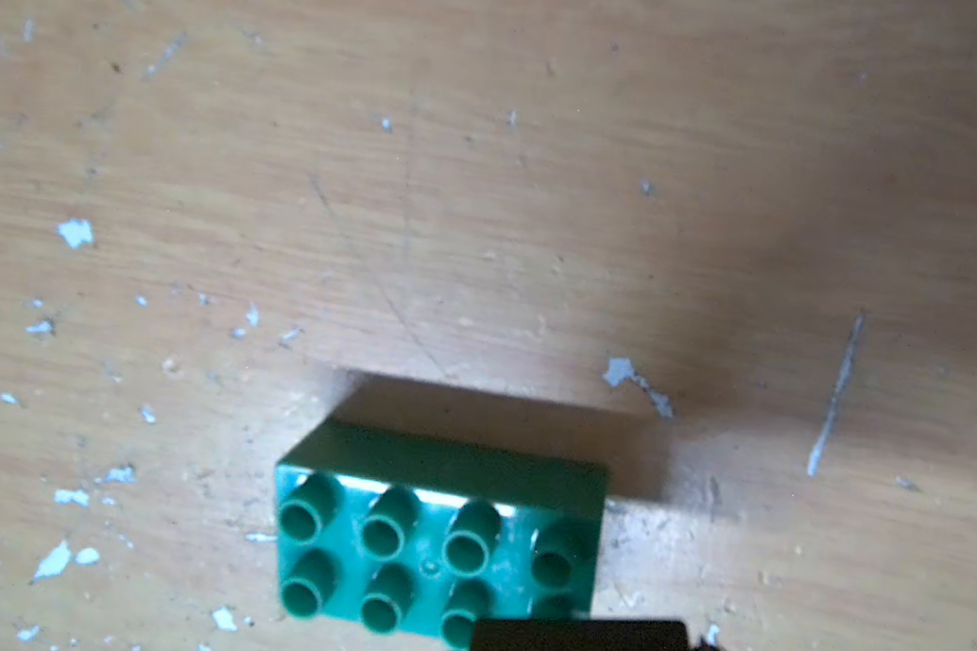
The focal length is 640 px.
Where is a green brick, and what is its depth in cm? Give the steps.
Position in the image: (431, 536)
Edge pixels: (277, 515), (593, 567)
Size in the image = sqrt((593 - 277)^2 + (567 - 515)^2) = 320 px
Actual size: about 5.9 cm
Distance from the camera = focal length * actual size / size in the image = 640 * 5.9 / 320 = 11.8 cm
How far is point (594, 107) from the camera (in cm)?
11.4
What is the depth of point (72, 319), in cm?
14.0
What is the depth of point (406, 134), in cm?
12.0
